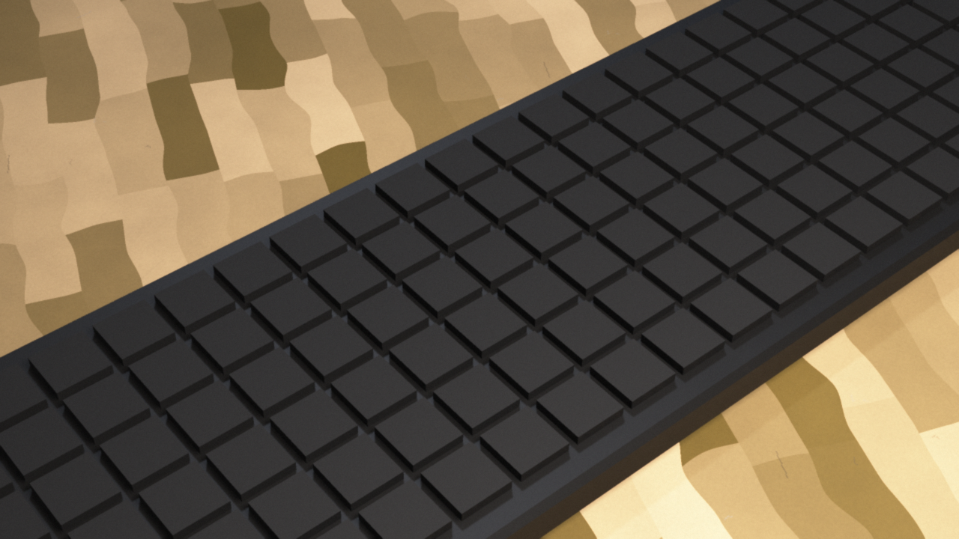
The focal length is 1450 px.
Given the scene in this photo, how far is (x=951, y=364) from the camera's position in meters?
0.410

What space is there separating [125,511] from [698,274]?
0.556ft

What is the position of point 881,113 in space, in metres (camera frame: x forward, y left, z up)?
(0.466, -0.129, 0.050)

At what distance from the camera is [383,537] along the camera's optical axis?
0.343m

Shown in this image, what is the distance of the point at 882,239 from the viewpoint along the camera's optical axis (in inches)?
16.70

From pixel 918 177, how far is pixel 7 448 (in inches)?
10.85

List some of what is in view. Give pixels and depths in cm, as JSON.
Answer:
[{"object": "keyboard", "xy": [510, 296], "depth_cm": 40.2}]

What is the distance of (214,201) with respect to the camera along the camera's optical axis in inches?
17.87

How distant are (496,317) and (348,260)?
0.154 feet

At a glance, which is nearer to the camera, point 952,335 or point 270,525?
point 270,525

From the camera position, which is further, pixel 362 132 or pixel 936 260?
pixel 362 132

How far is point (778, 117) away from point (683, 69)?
0.038 meters

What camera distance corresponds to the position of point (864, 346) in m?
0.414

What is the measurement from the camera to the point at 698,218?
1.402 feet

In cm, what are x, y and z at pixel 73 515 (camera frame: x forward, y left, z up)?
(34.5, 9.7, -5.9)

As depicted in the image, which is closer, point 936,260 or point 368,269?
point 368,269

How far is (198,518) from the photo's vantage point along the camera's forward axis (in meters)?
0.346

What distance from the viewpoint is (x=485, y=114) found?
1.604 ft
